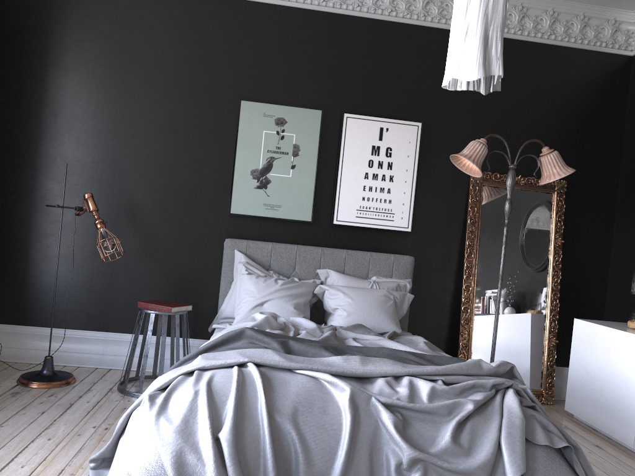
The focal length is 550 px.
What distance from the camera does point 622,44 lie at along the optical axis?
5474mm

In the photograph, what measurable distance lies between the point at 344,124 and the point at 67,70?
256 centimetres

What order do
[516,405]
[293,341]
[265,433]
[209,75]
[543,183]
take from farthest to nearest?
[209,75]
[543,183]
[293,341]
[516,405]
[265,433]

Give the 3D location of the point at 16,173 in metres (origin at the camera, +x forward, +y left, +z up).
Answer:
(4.94, 2.71, 0.68)

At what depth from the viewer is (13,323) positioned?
4.98 m

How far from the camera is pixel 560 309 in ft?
18.2

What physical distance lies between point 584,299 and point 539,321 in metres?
0.61

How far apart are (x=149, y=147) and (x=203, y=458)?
3447 millimetres

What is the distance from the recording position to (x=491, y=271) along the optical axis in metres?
5.34

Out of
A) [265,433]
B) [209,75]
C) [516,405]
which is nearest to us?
[265,433]

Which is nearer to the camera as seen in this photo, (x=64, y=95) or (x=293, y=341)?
(x=293, y=341)

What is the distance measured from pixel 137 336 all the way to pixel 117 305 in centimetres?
81

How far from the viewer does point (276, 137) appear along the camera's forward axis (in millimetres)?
5135

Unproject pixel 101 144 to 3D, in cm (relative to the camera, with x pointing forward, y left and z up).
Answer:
(502, 197, 96)

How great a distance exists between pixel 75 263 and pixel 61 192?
0.65 meters

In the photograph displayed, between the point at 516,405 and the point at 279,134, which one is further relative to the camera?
the point at 279,134

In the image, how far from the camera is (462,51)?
1579 mm

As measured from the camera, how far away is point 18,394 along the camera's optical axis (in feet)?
13.4

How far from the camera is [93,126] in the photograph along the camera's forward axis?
5.00 meters

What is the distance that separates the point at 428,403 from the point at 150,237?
3275 millimetres

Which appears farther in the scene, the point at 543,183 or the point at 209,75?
the point at 209,75

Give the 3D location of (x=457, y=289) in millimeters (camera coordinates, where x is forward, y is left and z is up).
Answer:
(5417, -1384, -396)

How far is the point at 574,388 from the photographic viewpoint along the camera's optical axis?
488cm
